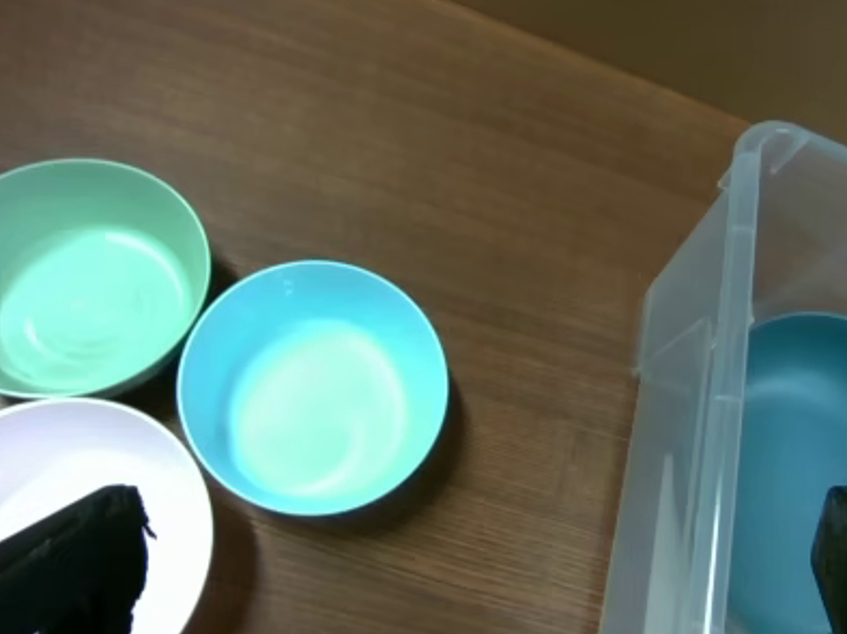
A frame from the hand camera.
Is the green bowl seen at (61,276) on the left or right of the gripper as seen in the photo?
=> left
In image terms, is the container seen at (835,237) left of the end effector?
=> no
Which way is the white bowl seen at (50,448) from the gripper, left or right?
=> left
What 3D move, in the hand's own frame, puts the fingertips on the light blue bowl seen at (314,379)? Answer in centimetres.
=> 8.9 centimetres to the left; 13.6 centimetres down; 23.1 centimetres forward
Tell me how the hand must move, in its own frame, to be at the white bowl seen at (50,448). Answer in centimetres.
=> 18.8 centimetres to the left; 12.6 centimetres down; 16.5 centimetres forward
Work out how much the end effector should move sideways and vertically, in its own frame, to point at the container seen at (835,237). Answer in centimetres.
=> 19.1 centimetres to the right; 7.6 centimetres down
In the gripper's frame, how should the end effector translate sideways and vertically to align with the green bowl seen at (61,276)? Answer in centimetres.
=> 21.8 centimetres to the left; 8.4 centimetres down
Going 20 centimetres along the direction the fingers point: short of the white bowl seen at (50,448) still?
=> no
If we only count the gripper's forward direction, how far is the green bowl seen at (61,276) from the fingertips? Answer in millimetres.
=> 247 millimetres
